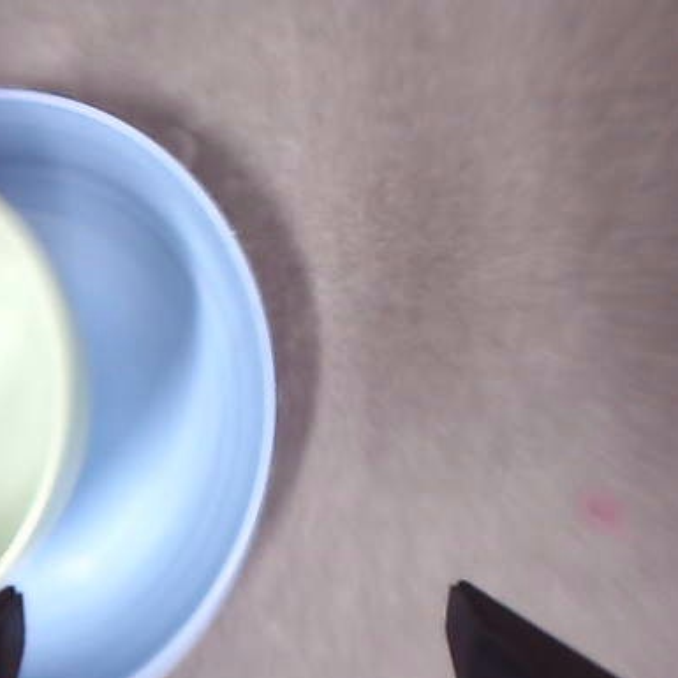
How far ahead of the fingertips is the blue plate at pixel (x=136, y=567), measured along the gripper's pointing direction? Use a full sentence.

To be level with the blue plate at pixel (x=136, y=567), the gripper must still advance 11.1 centimeters.

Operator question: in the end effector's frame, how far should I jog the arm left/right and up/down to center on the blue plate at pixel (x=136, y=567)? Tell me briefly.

Shift 3.1 centimeters to the left and 6.1 centimeters down.

